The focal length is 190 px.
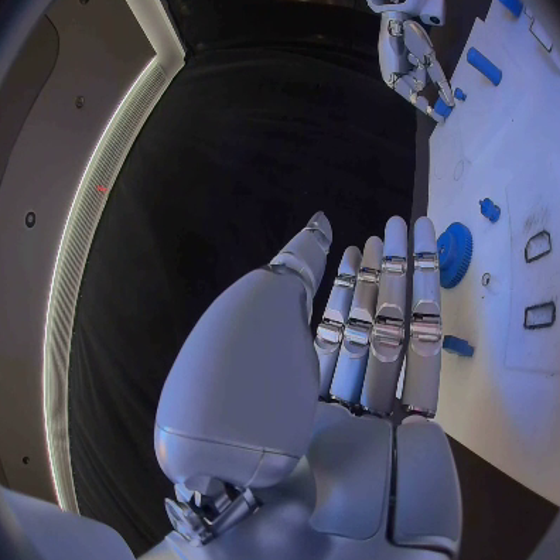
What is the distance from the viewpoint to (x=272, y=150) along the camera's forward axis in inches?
26.01

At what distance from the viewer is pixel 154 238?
730mm

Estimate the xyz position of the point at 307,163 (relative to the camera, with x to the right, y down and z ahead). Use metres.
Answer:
(0.092, -0.325, 0.617)

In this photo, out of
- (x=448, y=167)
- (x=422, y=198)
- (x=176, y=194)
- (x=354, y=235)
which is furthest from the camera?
(x=176, y=194)

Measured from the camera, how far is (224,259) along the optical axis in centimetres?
63.4

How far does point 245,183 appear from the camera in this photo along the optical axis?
26.10 inches

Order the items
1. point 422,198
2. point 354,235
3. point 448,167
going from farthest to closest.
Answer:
1. point 354,235
2. point 422,198
3. point 448,167

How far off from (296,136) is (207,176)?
375 millimetres

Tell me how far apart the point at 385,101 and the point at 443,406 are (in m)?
0.954

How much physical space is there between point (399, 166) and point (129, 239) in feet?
3.981

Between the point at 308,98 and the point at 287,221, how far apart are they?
0.493 meters

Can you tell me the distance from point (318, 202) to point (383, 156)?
12.35 inches

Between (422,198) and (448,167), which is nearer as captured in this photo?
(448,167)

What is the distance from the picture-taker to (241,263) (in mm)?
617

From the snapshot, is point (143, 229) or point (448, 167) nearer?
point (448, 167)

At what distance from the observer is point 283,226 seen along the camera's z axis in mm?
601

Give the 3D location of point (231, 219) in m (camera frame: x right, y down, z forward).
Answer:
(-0.172, -0.169, 0.652)

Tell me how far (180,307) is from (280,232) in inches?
16.45

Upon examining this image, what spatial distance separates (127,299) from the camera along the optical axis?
2.341ft

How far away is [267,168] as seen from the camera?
2.132ft

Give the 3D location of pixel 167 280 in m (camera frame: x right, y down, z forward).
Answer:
(-0.437, 0.000, 0.676)

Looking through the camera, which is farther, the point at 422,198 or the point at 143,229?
the point at 143,229

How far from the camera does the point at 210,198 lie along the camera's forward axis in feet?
2.263
